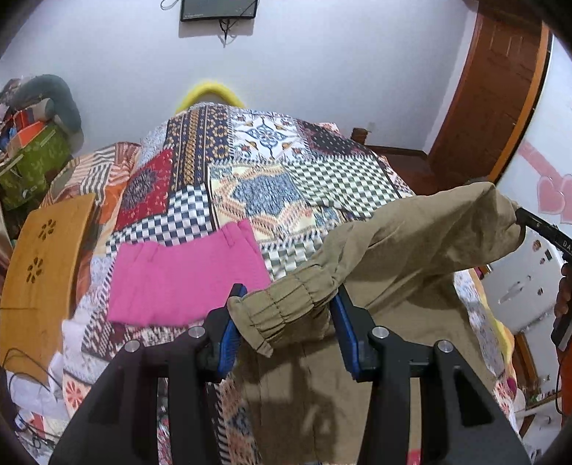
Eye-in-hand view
What distance separates pixel (x=203, y=66) from the camera (cm)? A rough figure will do.
96
What distance separates pixel (x=450, y=88) from the camera (cm)? A rough figure will do.
139
What distance separates pixel (x=220, y=171) from the camera (cm)? A rough figure will do.
46
